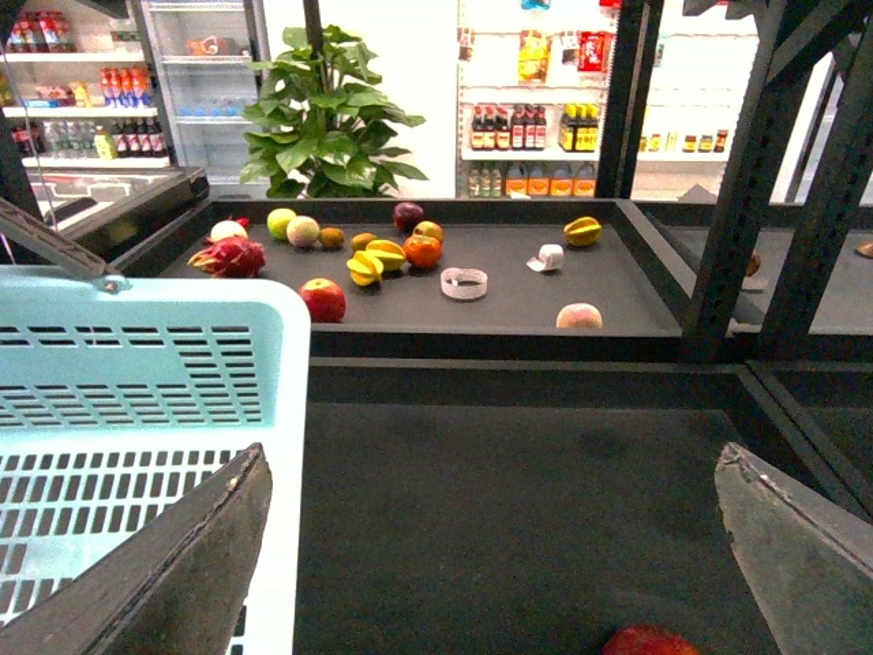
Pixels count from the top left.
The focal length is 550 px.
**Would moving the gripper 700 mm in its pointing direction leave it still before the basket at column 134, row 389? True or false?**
false

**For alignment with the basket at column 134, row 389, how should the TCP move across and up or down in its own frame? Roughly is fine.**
left by 25 cm / down by 18 cm

